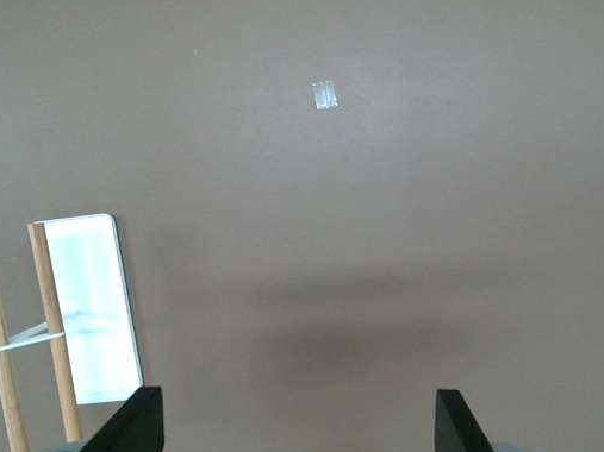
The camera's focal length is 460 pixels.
Input: If I drew a straight line from the point at (x=36, y=46) to the point at (x=305, y=23), how long would it be, in mm?
Output: approx. 330 millimeters
Input: If I drew a straight line from the point at (x=593, y=77) to the point at (x=57, y=149), how long would it be, in mm?
Output: approx. 641 millimeters
Input: If I drew a straight line from the point at (x=328, y=264) to the point at (x=269, y=378), how long would it be, in mm?
Output: approx. 166 millimeters
Input: The point at (x=593, y=77) vs the point at (x=57, y=149), which is nearer the lens?
Output: the point at (x=593, y=77)
Input: distance from camera to the point at (x=305, y=23), in mm?
Output: approx. 531 millimeters
Input: Looking at this photo, what's the depth of the point at (x=328, y=264), in mm?
Output: approx. 560 millimeters
Input: What is the depth value of the point at (x=36, y=46), in mm?
Output: approx. 576 millimeters
Input: Please report the distance between the lens and the point at (x=498, y=240). (Unit: mm)
Output: approx. 530 millimeters
